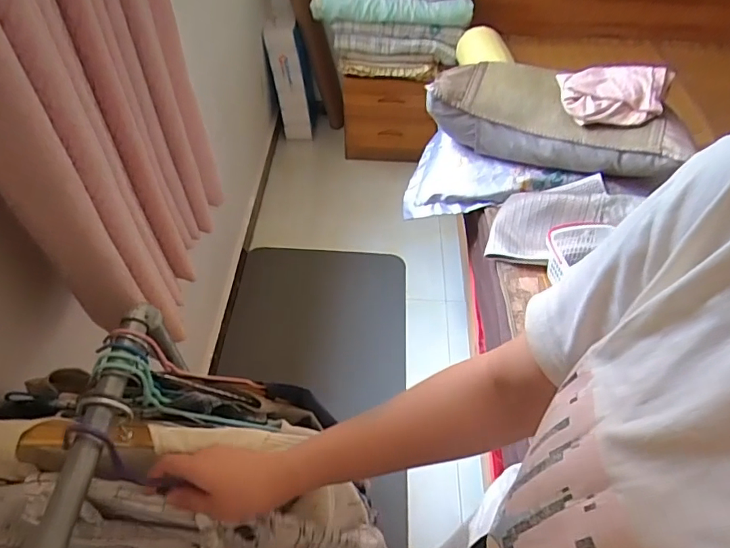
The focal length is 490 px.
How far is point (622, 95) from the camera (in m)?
1.177
